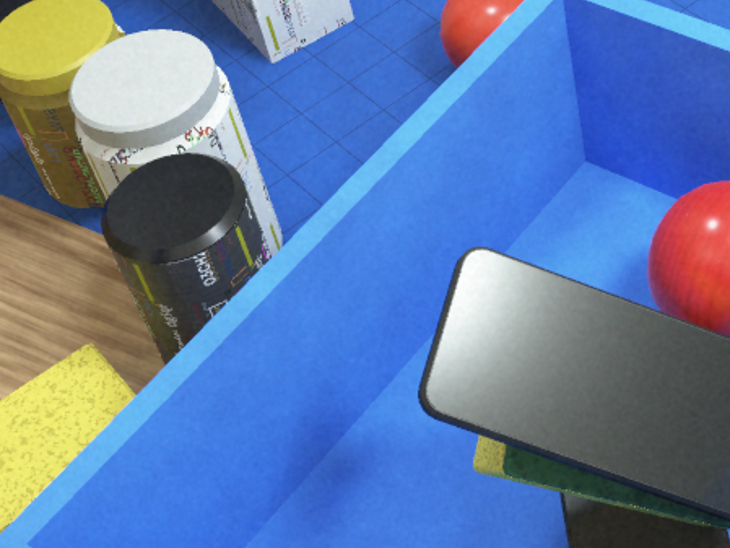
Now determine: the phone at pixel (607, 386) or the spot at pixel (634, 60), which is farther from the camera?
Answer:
The spot at pixel (634, 60).
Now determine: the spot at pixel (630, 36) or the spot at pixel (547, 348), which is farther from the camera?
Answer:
The spot at pixel (630, 36).
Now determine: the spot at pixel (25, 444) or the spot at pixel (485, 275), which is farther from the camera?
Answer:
The spot at pixel (25, 444).
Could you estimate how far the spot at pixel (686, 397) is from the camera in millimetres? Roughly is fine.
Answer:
About 634 millimeters.
